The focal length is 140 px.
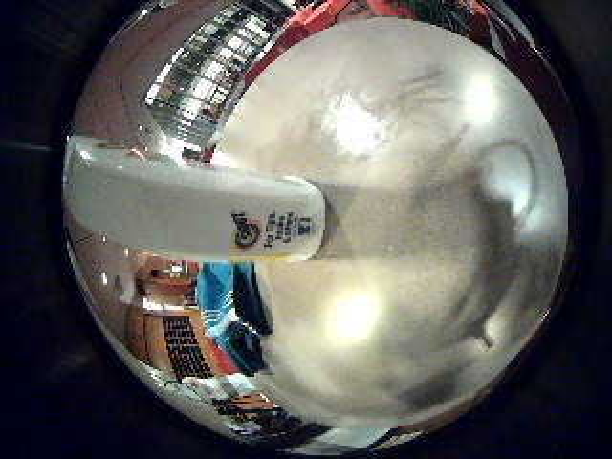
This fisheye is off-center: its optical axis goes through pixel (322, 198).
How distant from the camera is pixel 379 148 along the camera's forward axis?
0.092 metres

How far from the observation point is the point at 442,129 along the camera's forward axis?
0.069m

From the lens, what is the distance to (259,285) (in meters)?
0.146

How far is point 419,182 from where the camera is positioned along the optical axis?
0.074 metres

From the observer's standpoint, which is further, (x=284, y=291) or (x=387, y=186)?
(x=284, y=291)

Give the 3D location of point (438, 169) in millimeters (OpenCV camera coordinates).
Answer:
(63, -11, 68)

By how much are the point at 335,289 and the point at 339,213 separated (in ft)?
0.183

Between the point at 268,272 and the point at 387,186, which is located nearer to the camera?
the point at 387,186

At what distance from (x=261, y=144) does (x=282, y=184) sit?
6.57 inches

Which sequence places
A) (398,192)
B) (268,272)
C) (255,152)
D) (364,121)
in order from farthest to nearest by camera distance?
(255,152) > (268,272) > (364,121) > (398,192)

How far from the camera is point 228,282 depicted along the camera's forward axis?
168 mm

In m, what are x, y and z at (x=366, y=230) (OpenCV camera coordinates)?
(0.025, 0.026, 0.087)

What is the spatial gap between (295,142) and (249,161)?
0.390ft

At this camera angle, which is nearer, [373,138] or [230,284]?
[373,138]

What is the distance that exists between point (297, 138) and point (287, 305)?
0.561 feet

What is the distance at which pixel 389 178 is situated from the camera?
85 millimetres

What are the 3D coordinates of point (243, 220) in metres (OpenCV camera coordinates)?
(-0.032, 0.012, 0.051)

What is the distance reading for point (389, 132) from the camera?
3.55 inches

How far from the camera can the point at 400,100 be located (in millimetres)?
89

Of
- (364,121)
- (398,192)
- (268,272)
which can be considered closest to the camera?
(398,192)

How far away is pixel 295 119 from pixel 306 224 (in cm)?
13.6

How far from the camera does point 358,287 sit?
8.0 centimetres
